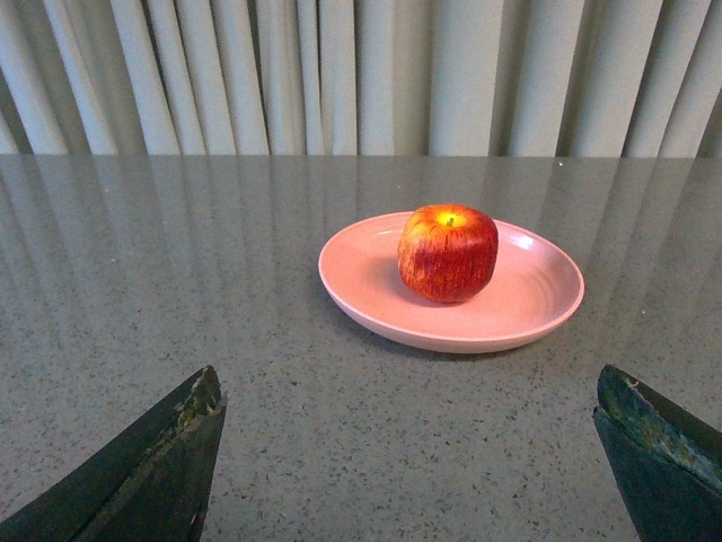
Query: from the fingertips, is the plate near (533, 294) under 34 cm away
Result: yep
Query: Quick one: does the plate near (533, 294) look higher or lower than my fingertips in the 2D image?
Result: In the 2D image, the plate near (533, 294) appears higher than the fingertips.
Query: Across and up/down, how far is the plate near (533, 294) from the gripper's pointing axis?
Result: Move 12.2 cm to the right and 11.2 cm down.
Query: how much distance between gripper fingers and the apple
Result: 20.3 cm away.
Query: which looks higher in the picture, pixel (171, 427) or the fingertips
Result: The fingertips are higher in the picture.
